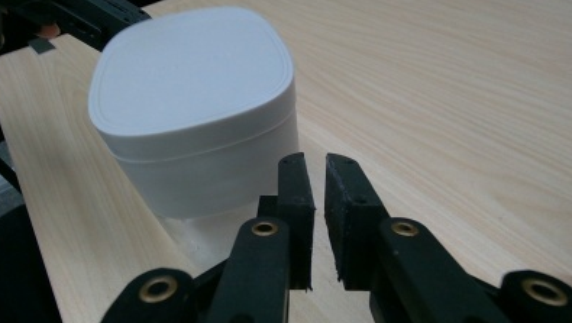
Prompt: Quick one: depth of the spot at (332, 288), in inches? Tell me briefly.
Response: Approximately 6.8 in.

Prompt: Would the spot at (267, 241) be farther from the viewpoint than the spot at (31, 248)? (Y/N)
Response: N

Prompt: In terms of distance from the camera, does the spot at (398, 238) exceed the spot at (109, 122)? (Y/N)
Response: N

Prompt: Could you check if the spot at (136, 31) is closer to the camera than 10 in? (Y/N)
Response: Y

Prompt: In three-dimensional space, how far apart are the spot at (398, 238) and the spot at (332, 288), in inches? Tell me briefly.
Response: Best guess: 4.6 in.

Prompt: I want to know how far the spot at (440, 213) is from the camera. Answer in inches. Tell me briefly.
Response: Maybe 7.8 in.

